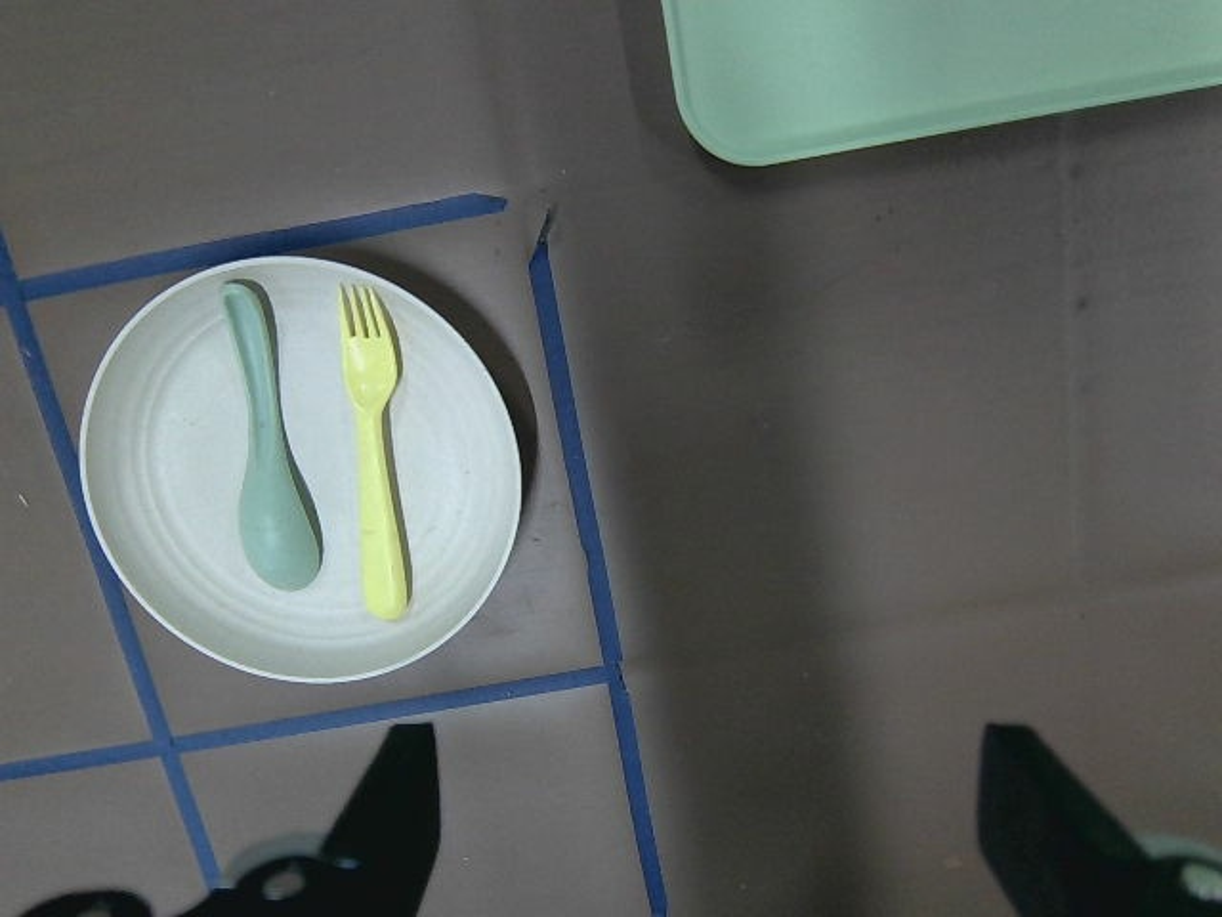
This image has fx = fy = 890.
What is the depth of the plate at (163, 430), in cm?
41.0
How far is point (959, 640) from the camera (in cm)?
46.5
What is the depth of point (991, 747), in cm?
12.9
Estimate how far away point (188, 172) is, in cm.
39.7
